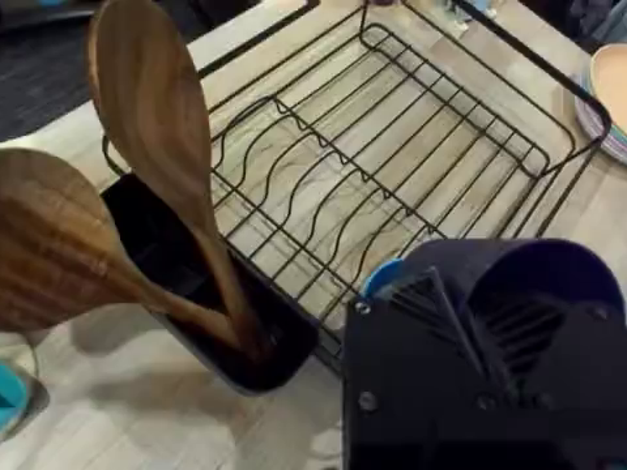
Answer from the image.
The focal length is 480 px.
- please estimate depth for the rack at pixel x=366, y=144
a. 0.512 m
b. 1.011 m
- a. 0.512 m
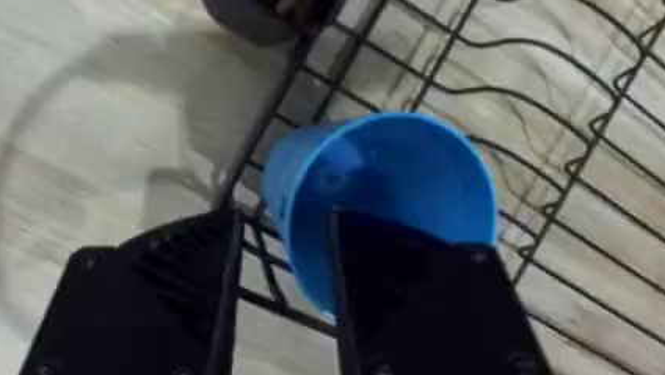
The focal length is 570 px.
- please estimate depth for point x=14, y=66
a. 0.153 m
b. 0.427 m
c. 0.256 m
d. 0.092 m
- c. 0.256 m
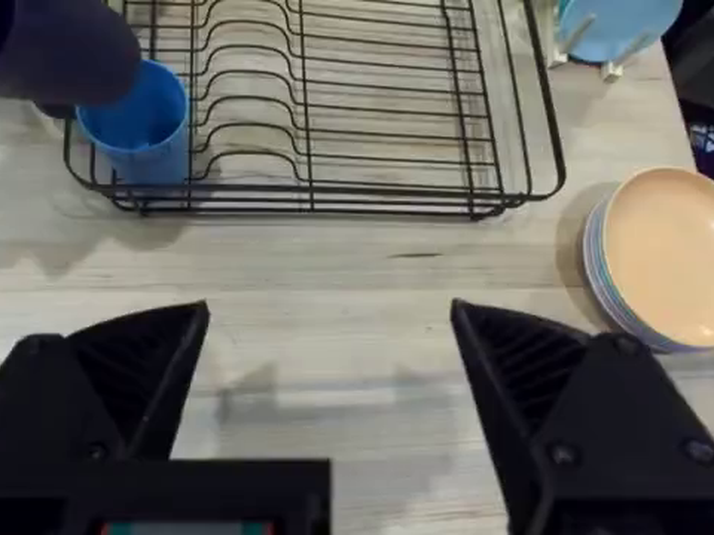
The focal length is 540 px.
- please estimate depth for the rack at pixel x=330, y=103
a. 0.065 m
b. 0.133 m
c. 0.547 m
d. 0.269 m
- c. 0.547 m
